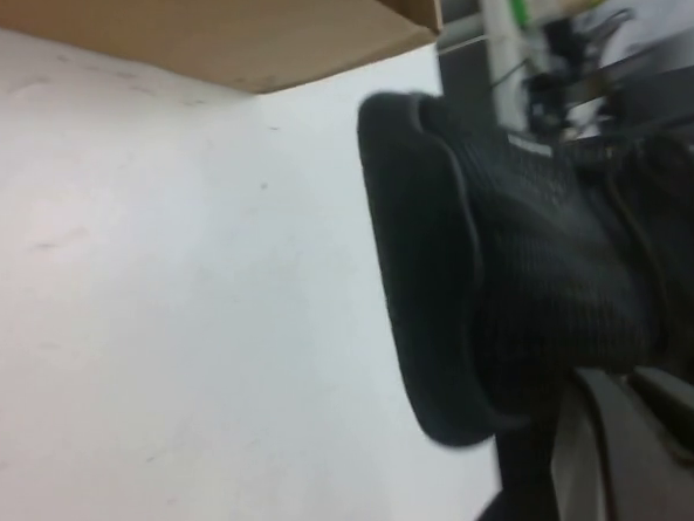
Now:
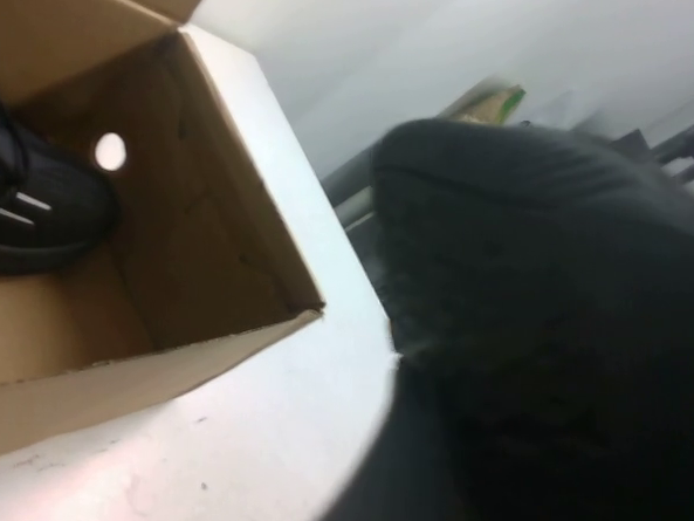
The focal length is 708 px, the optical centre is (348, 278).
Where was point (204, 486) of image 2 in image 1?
[263, 186]
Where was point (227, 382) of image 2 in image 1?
[303, 108]
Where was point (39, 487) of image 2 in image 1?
[130, 103]
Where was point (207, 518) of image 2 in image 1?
[262, 213]
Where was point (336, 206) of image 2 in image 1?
hidden
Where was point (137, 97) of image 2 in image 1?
out of view
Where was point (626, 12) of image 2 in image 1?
out of view
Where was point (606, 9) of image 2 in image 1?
out of view
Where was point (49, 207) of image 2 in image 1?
out of view
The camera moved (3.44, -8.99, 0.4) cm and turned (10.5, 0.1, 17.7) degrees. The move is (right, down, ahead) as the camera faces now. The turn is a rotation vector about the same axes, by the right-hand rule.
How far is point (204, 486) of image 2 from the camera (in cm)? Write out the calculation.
Match in image 1: (263, 186)
Lens distortion: small
With the camera's turn undone = (263, 186) rotated by (-10.5, -0.1, -17.7) degrees = (258, 345)
Shift in y = 345 − 486 = -141 px
Pixels from centre = 345 − 278 = 67 px
Depth = (focal length × move down − pixels from centre × move ahead) ÷ shift = (708 × (-8.99) − 67 × 0.4) ÷ (-141) = (-6364.92 − 26.8) ÷ (-141) = -6391.72 ÷ (-141) = 45.3 cm
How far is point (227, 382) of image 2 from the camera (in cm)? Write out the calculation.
Match in image 1: (303, 108)
Lens distortion: small
With the camera's turn undone = (303, 108) rotated by (-10.5, -0.1, -17.7) degrees = (274, 260)
Shift in y = 260 − 382 = -122 px
Pixels from centre = 260 − 278 = -18 px
Depth = (focal length × move down − pixels from centre × move ahead) ÷ shift = (708 × (-8.99) − (-18) × 0.4) ÷ (-122) = (-6364.92 − (-7.2)) ÷ (-122) = -6357.72 ÷ (-122) = 52.1 cm
